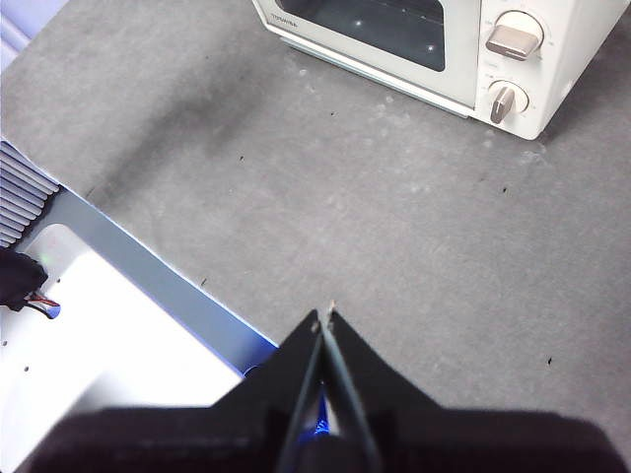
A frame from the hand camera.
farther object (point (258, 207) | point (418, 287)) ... Point (258, 207).
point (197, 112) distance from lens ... 59.7 cm.
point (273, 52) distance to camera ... 60.3 cm.
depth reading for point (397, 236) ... 45.8 cm.
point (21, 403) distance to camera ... 49.2 cm.
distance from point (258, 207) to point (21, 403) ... 34.0 cm.
